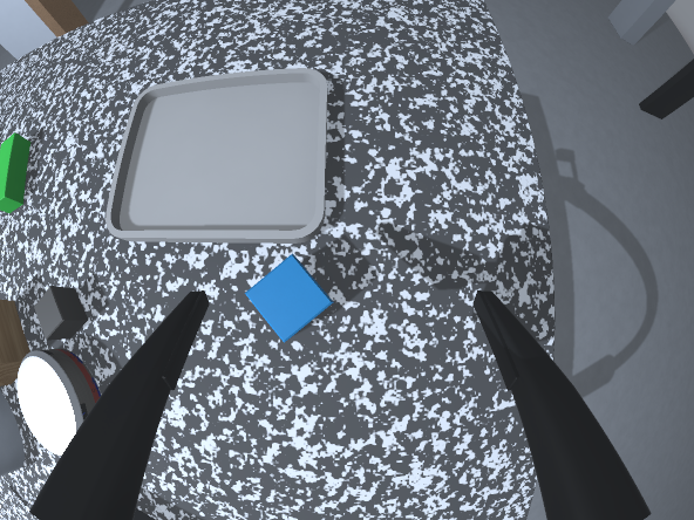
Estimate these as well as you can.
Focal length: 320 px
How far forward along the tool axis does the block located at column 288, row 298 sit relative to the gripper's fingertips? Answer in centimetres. 3.9 centimetres ahead.
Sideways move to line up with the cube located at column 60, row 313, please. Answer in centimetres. Something like 19.3 centimetres left.
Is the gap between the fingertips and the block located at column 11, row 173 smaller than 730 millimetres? Yep.
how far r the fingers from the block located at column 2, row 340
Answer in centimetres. About 29.4 centimetres straight-line.
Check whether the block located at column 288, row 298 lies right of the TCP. Nope.
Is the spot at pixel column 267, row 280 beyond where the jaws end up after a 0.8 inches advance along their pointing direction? Yep.
